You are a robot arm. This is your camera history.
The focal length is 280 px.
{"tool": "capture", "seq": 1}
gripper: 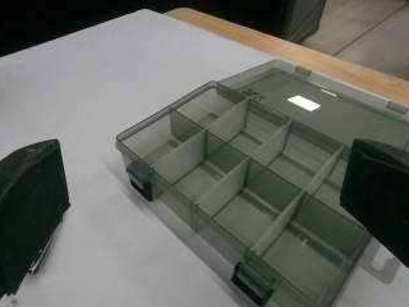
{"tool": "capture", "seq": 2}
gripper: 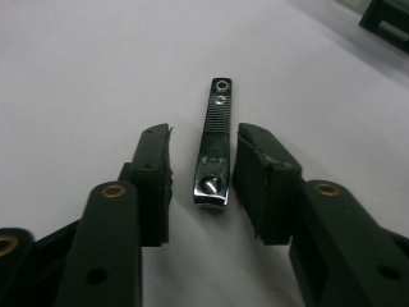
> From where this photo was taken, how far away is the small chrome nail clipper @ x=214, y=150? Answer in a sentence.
The small chrome nail clipper @ x=214, y=150 is at a depth of 10 centimetres.
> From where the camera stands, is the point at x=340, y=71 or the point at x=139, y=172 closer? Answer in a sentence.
In the comparison between the point at x=340, y=71 and the point at x=139, y=172, the closer to the camera is the point at x=139, y=172.
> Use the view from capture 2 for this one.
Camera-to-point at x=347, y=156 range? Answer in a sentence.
The range from the camera to the point at x=347, y=156 is 11 centimetres.
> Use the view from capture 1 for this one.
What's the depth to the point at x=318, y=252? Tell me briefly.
The camera depth at the point at x=318, y=252 is 21 centimetres.
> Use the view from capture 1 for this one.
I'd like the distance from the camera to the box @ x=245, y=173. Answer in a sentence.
The box @ x=245, y=173 has a depth from the camera of 24 centimetres.
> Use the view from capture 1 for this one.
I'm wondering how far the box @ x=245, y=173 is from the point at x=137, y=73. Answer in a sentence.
Measured in 3D, the distance from the point at x=137, y=73 to the box @ x=245, y=173 is 24 centimetres.
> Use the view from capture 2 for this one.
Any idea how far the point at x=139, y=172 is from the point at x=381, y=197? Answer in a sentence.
The Euclidean distance from the point at x=139, y=172 to the point at x=381, y=197 measures 9 centimetres.
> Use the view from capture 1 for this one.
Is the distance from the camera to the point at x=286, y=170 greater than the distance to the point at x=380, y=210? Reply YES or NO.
YES
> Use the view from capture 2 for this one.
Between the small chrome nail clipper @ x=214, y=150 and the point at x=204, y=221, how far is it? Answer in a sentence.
The vector from the point at x=204, y=221 to the small chrome nail clipper @ x=214, y=150 has a length of 3 centimetres.
